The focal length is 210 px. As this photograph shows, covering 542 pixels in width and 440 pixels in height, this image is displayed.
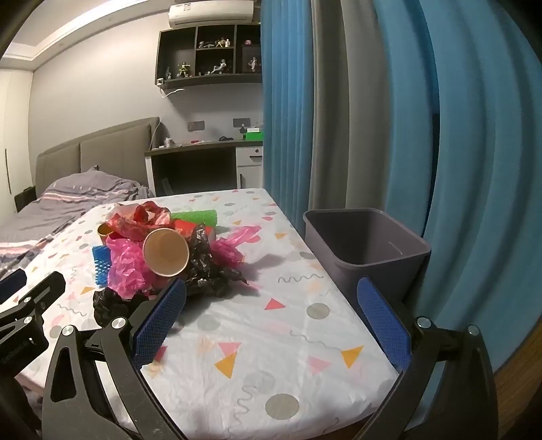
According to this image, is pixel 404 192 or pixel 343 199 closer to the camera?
pixel 404 192

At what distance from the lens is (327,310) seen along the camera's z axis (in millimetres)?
244

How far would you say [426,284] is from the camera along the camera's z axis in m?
0.299

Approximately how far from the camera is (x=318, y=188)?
596 millimetres

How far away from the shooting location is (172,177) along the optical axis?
1.641 m

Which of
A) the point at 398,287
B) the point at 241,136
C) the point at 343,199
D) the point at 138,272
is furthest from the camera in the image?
the point at 241,136

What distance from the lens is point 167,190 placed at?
1.628 metres

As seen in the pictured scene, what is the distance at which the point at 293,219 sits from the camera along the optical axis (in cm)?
82.7

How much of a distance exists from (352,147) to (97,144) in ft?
6.891

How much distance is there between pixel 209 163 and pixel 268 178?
1.763 ft

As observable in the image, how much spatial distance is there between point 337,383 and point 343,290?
149 mm

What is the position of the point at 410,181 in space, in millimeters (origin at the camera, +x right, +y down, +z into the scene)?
(286, -80, 357)

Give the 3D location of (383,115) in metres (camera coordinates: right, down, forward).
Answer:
(0.262, -0.244, 0.394)

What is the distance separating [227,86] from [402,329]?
2.131 metres

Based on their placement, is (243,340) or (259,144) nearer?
(243,340)

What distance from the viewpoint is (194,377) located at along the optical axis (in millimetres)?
155

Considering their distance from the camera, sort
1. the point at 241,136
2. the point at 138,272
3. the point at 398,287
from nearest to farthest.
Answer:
the point at 138,272 < the point at 398,287 < the point at 241,136

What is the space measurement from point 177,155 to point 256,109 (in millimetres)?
872

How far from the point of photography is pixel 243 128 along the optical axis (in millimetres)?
1811

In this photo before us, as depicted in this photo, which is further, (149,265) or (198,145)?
(198,145)

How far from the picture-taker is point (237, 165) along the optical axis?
147.4 cm

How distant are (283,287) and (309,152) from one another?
1.638 feet

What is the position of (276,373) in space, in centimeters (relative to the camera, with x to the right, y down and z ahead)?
(0.6, 15.1, 16.7)
